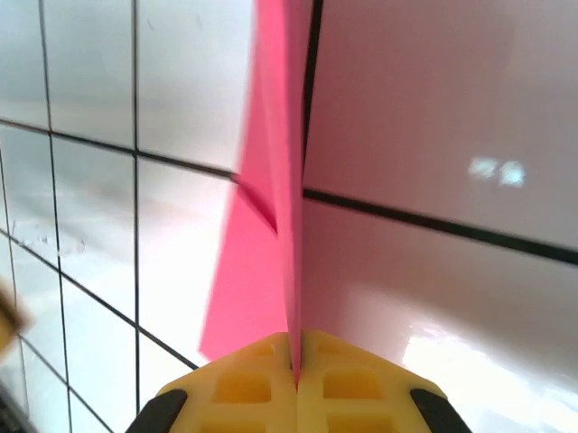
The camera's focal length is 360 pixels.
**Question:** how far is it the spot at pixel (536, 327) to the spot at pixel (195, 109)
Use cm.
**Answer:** ~14.0 cm.

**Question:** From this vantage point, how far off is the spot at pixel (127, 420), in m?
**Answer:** ~0.233 m.

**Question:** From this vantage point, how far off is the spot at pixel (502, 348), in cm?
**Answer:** ~9.5 cm.

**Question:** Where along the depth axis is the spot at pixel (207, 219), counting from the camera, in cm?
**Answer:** ~15.6 cm.

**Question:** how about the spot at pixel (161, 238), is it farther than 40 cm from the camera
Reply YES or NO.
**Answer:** NO.

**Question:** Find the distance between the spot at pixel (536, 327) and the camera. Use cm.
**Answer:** ~9.0 cm.

